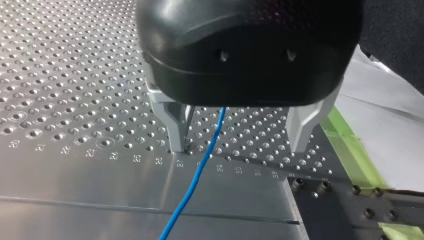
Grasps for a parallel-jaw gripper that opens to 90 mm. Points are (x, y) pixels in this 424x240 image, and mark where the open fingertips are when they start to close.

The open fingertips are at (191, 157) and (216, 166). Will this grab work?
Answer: Yes

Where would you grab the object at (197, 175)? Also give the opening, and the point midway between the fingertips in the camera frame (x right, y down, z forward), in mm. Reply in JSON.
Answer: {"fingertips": [[187, 166], [211, 176]], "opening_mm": 24, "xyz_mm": [-15, 39, 286]}

